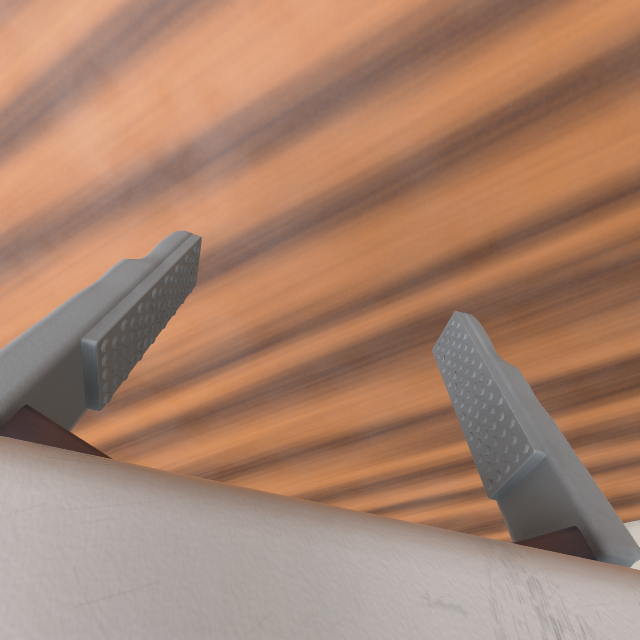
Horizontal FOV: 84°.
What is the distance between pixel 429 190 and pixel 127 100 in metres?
0.15

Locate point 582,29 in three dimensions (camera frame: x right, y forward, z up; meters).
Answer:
(0.107, 0.144, 0.118)

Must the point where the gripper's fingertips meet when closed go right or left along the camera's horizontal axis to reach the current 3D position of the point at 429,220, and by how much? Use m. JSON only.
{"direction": "right", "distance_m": 0.056}

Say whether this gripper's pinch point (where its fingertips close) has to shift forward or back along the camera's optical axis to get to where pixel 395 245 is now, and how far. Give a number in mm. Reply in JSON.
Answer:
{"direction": "forward", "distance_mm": 50}

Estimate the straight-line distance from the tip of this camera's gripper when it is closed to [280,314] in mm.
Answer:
82

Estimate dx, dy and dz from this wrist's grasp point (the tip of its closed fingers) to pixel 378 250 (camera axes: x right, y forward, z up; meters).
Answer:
(0.030, 0.052, 0.030)

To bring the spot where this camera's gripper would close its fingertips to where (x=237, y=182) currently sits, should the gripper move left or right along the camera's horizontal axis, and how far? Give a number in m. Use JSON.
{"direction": "left", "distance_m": 0.045}

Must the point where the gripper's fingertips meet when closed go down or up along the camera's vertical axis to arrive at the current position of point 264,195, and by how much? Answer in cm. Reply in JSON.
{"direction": "up", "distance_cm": 5.6}

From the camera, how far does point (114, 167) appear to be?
17.9 cm

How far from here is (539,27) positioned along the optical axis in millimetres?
145

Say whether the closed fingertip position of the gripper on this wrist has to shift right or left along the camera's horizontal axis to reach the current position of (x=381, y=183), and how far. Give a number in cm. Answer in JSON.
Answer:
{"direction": "right", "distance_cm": 2.9}

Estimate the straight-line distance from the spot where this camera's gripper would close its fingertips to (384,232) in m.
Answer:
0.07

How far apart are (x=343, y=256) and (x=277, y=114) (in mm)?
77

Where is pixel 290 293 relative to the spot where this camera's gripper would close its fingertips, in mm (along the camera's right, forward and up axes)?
(-20, 69, 7)

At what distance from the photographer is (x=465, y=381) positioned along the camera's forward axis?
0.407ft

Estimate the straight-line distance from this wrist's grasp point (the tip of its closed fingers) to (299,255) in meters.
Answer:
0.06

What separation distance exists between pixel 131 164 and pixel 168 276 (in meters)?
0.11

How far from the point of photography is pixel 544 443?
0.295 ft

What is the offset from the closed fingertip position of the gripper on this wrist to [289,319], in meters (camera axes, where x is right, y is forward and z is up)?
(-0.022, 0.079, -0.009)

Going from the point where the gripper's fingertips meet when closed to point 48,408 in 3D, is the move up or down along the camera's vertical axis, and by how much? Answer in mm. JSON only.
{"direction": "down", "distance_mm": 26}
